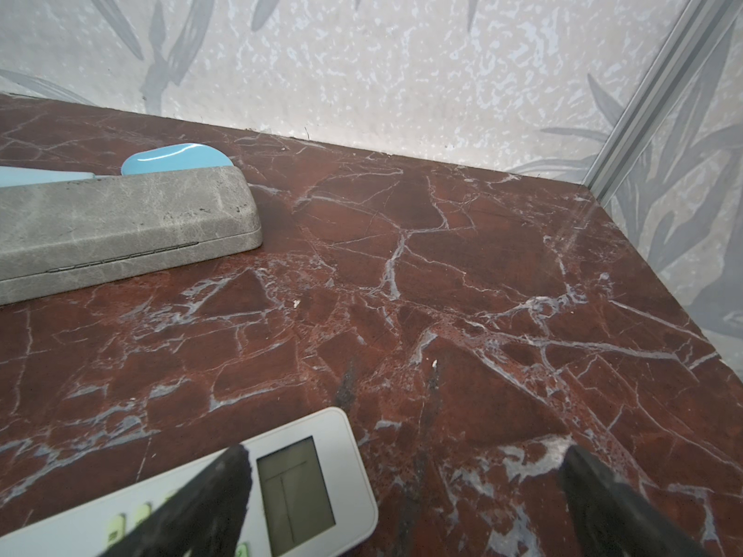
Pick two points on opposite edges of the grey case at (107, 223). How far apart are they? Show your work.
Physical size ≈ 7.0 cm
Edge pixels: (102, 177), (115, 279)
Size in pixels = √((115 - 102)² + (279 - 177)²) = 103 px
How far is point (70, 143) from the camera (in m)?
0.296
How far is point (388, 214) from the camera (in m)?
0.309
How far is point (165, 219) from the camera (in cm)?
20.1
